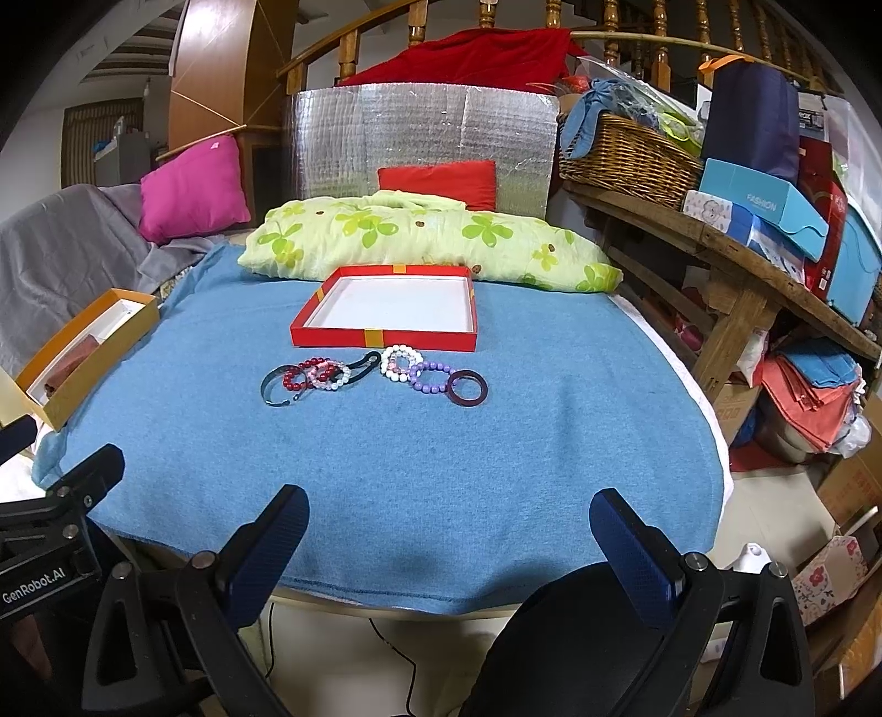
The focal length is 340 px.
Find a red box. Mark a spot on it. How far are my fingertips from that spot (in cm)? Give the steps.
Where the fingertips would meet: at (449, 482), depth ~ 12.9 cm
Red box: at (304, 335), depth ~ 44.4 cm
Forward = object depth - fingertip depth = 44.4 - 12.9 = 31.5 cm
Right of the fingertips ~ -20.2 cm
Down from the fingertips ~ -11.2 cm
Total distance = sqrt(forward**2 + right**2 + down**2) = sqrt(31.5**2 + (-20.2)**2 + (-11.2)**2) = 39.1 cm
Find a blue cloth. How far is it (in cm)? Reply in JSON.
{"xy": [442, 506], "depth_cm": 30.0}
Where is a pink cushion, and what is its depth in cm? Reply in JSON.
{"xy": [194, 195], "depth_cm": 67.6}
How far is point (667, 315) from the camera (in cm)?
92.0
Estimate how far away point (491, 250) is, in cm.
62.9
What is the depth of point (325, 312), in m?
0.534
